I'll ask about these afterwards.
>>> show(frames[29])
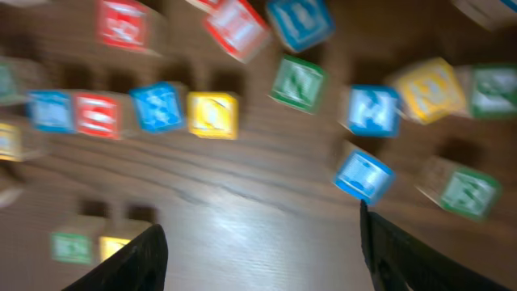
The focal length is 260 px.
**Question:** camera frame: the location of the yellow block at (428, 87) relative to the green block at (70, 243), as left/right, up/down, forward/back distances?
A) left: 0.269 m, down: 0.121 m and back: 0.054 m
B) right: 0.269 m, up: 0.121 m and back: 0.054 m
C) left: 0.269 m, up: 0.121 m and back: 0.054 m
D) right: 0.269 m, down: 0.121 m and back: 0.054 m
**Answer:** B

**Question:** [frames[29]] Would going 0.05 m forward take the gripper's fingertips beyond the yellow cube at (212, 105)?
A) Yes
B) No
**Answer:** B

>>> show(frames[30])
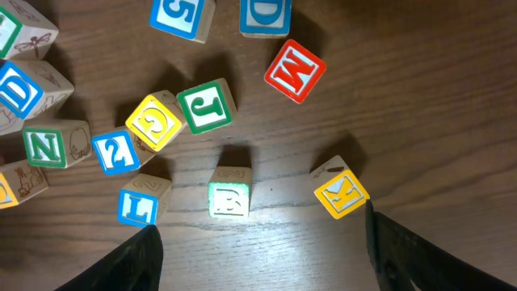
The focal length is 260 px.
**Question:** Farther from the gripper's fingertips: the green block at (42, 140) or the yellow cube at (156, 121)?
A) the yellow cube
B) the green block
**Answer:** B

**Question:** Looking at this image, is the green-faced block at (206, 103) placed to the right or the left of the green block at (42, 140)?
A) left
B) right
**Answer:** B

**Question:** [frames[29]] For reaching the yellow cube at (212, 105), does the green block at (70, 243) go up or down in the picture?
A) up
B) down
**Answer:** A

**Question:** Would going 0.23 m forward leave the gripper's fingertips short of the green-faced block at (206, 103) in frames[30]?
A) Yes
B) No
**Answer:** B

